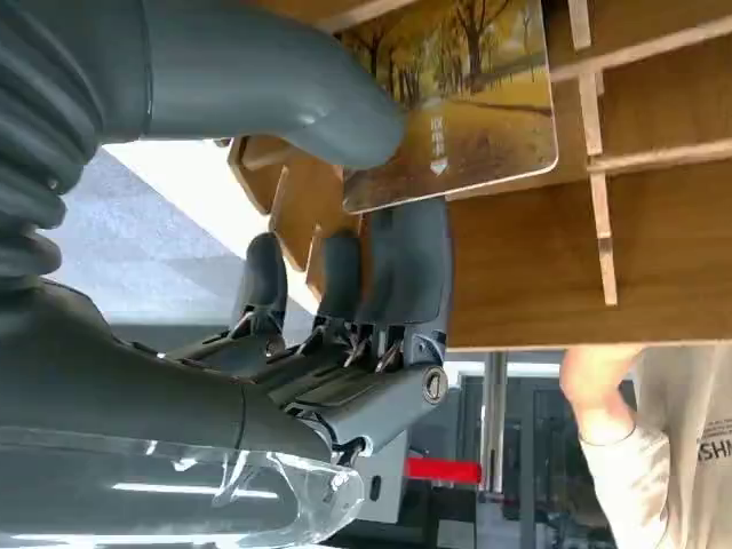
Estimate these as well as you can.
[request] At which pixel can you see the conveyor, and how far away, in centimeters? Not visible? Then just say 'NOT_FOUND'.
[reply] NOT_FOUND
